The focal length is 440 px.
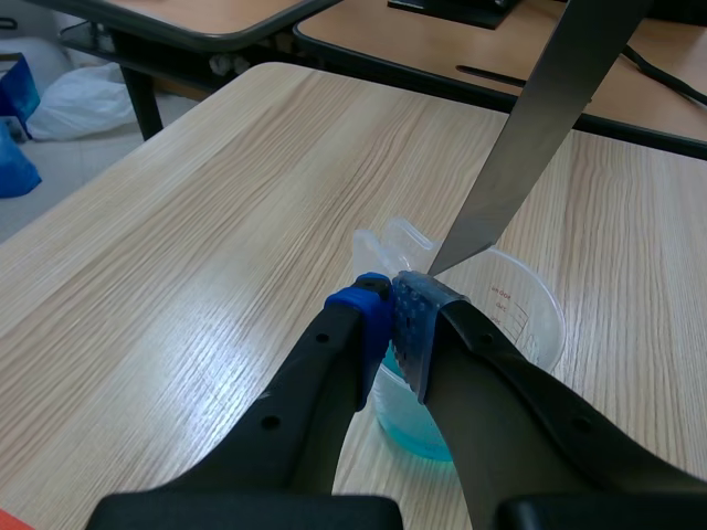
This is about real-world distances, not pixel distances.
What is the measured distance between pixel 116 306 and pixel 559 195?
0.385 metres

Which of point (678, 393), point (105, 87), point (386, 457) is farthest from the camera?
point (105, 87)

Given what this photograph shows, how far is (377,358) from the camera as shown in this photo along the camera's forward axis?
0.111m

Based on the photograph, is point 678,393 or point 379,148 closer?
point 678,393

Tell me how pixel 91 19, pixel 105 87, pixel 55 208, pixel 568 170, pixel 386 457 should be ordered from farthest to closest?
1. pixel 105 87
2. pixel 91 19
3. pixel 568 170
4. pixel 55 208
5. pixel 386 457

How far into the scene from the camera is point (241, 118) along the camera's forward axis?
471 millimetres

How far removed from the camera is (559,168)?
1.437ft

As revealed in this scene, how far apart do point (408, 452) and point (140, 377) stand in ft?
0.545

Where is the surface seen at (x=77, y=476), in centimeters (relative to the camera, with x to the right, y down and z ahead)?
(-14.6, 10.6, 22.5)

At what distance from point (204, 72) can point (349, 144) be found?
2.065 ft

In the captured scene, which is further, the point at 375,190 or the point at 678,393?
the point at 375,190

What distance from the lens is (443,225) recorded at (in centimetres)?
37.1

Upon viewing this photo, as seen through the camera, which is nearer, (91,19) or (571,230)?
(571,230)

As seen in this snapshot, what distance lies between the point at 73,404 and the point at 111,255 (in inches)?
4.78

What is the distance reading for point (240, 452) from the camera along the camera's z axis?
6.0 cm

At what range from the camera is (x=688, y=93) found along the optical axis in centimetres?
56.2

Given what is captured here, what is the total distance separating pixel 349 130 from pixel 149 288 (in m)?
0.267

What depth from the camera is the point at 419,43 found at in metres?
0.638

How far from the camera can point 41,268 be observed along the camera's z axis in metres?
0.316

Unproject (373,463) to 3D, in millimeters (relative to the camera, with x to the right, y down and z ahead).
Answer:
(9, 104, 237)

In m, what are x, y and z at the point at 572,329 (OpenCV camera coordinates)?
(0.151, 0.039, 0.303)

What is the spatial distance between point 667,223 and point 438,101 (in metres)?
0.280

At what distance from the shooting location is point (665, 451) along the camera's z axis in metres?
0.248
